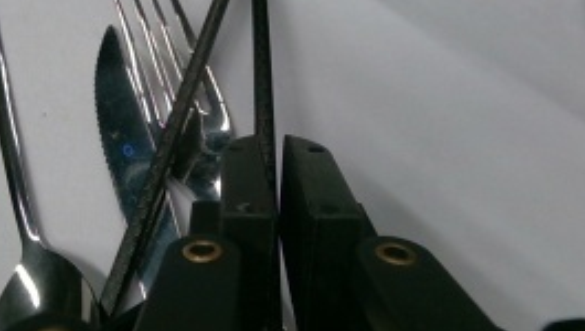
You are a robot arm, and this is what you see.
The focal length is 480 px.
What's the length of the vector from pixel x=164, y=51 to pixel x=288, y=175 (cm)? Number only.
8.2
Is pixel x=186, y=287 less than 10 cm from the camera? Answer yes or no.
yes
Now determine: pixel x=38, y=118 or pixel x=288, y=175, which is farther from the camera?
pixel x=38, y=118
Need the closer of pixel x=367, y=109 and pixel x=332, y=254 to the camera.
pixel x=332, y=254
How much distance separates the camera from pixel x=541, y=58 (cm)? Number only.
15.2
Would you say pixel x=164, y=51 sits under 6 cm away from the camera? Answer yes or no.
no
